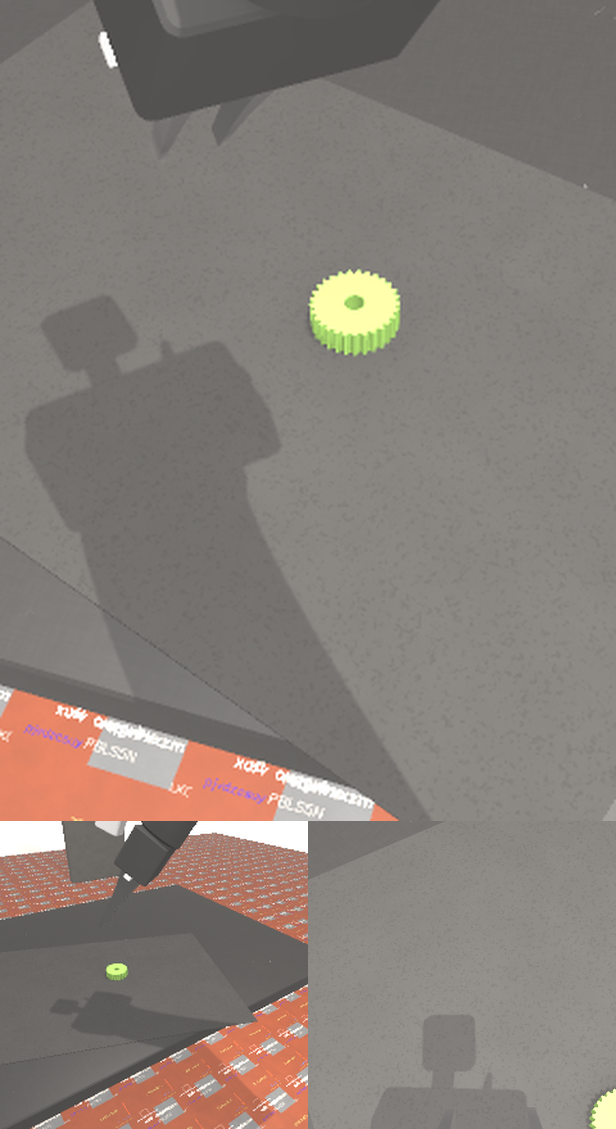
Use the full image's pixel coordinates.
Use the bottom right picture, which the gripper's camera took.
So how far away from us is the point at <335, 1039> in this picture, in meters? around 0.333 meters
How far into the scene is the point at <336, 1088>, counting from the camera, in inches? around 12.3 inches
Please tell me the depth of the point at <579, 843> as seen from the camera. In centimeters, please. around 38.6 centimeters
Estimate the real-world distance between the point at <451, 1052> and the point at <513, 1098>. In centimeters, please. around 6.0 centimeters
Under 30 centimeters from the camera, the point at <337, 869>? no
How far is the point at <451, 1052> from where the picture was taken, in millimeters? around 312 millimeters
